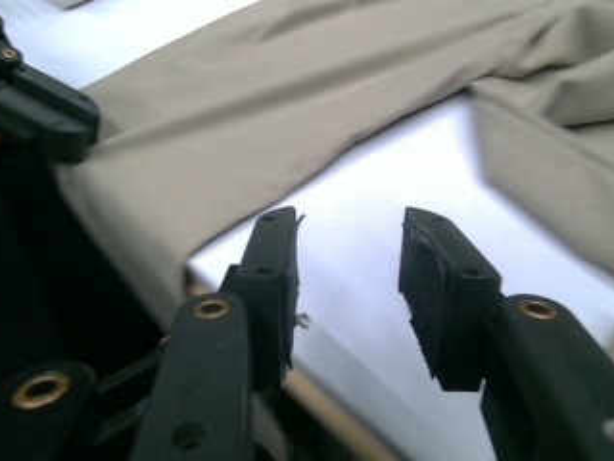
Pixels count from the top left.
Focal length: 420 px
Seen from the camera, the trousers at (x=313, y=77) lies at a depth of 8.9 in.
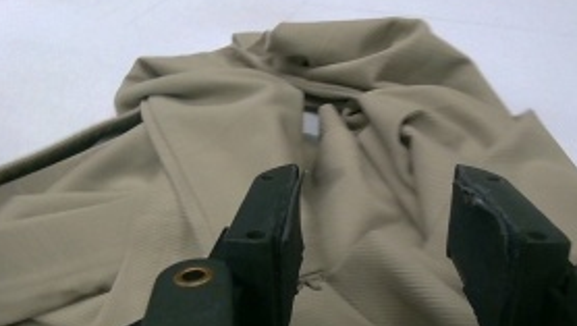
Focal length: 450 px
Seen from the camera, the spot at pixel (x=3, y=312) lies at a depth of 6.9 in.
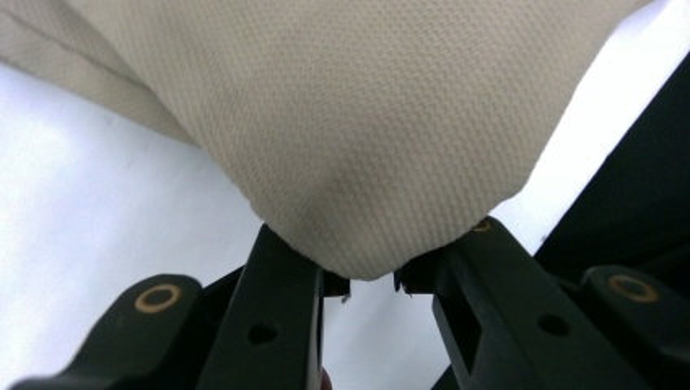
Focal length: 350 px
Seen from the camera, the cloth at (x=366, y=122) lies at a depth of 2.9 in.
